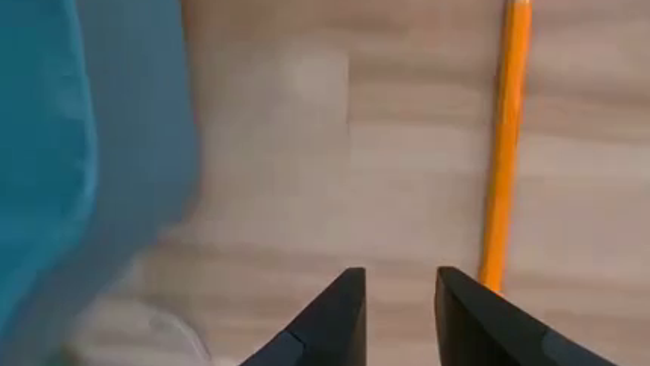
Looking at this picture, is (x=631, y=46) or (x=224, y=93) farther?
(x=224, y=93)

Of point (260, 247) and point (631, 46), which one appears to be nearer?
point (631, 46)

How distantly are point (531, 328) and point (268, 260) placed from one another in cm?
14.0

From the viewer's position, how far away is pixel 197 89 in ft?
0.62

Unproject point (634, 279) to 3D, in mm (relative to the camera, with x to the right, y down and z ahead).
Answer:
(113, 35, 169)

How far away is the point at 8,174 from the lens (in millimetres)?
215

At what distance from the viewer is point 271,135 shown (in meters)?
0.19

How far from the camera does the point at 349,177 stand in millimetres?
184

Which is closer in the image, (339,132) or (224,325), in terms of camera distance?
(339,132)

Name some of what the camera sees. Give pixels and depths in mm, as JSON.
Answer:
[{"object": "orange pencil", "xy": [505, 127], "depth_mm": 164}]

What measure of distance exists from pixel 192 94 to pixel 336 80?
55 mm

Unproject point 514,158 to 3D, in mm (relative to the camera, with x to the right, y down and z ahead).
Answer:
(67, -9, 168)

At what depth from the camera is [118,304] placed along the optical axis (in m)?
0.22

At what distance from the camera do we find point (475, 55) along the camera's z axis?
0.537ft

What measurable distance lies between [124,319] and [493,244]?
0.535 feet

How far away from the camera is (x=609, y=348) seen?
177mm

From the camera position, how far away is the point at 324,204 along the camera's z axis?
190mm

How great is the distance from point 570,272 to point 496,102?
6.9cm
